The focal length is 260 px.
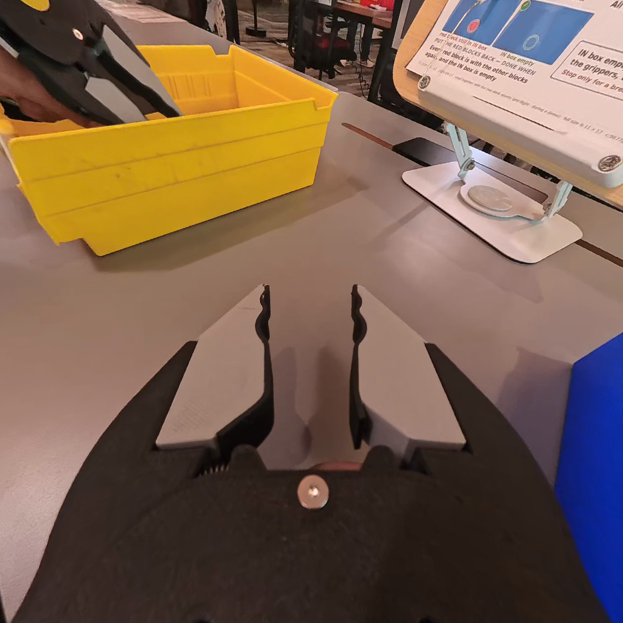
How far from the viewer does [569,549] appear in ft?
0.150

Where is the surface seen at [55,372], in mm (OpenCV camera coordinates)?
(-173, 41, 177)

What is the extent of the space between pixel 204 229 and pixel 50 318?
0.494 ft

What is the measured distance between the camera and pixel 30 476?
0.143 metres

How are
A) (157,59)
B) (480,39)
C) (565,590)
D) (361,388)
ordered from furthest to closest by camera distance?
(157,59) → (480,39) → (361,388) → (565,590)

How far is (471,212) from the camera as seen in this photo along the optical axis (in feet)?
1.186

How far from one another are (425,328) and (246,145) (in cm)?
24.3

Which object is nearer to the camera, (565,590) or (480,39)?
(565,590)

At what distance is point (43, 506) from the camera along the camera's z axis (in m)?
0.137

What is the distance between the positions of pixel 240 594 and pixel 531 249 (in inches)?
16.50

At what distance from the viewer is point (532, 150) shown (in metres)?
0.238

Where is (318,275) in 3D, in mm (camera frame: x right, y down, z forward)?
(7, -36, 261)

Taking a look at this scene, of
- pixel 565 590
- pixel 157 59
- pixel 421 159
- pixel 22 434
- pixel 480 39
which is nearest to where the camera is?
pixel 565 590

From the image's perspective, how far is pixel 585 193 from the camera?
1.162 meters

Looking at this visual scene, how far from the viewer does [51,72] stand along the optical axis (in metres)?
0.187

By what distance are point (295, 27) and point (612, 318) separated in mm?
1133

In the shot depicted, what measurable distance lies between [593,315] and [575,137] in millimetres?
175

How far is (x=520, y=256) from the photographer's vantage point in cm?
31.2

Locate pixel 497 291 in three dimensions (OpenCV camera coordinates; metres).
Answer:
(0.197, -0.021, 0.276)

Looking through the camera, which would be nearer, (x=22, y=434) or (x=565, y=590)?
(x=565, y=590)

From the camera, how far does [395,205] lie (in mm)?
359

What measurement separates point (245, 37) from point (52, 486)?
6.508 meters

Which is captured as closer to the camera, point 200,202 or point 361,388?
point 361,388
